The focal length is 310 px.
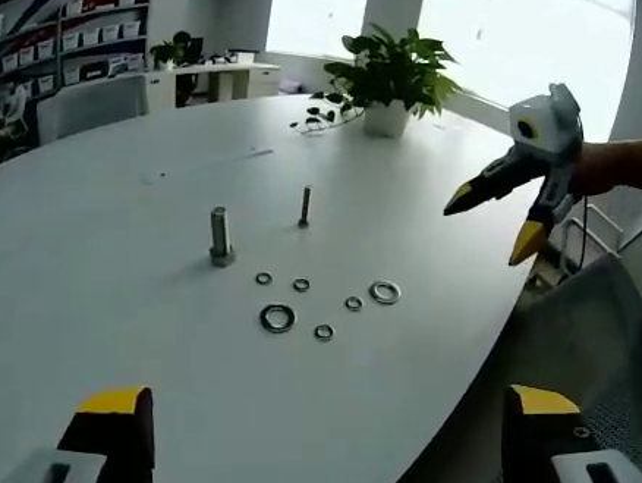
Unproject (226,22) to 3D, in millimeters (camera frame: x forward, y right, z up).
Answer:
(4059, -1558, 3667)

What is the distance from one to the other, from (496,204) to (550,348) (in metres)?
0.45

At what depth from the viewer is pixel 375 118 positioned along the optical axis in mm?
878

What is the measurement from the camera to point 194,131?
30.25 inches

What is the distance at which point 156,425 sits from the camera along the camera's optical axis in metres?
0.19

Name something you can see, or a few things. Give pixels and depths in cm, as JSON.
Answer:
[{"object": "large bolt", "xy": [220, 234], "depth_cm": 32.9}, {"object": "potted plant", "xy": [389, 75], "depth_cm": 76.5}]

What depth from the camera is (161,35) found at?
378.7 cm

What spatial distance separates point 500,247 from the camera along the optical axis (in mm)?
469

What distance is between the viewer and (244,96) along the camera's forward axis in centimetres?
316.3

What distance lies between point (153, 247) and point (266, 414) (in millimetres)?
260

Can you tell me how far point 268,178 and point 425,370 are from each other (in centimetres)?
42.3

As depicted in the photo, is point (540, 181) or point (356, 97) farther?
point (540, 181)

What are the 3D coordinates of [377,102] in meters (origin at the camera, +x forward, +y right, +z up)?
(0.827, 0.163, 0.406)

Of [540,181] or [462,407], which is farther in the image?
[540,181]

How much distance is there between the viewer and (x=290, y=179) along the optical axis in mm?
562

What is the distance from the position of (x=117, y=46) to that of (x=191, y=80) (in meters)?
2.14

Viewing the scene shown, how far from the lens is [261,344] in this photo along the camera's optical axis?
0.27 m

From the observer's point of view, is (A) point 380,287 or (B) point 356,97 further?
(B) point 356,97
